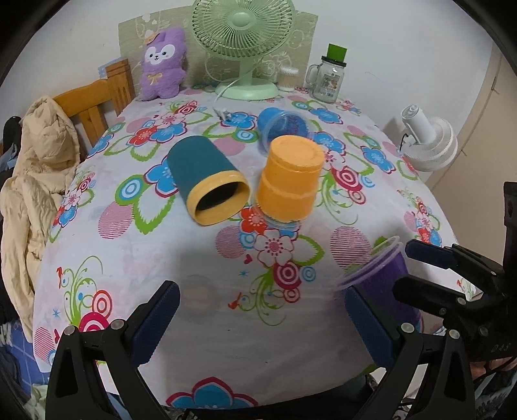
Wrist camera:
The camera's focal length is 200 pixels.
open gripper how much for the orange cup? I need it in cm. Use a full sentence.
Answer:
A grasp on the orange cup requires a jaw opening of about 5.7 cm.
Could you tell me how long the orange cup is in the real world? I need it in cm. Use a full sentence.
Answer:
The actual length of the orange cup is close to 9.2 cm.
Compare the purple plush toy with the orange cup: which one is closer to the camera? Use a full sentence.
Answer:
Out of the purple plush toy and the orange cup, closest to the camera is the orange cup.
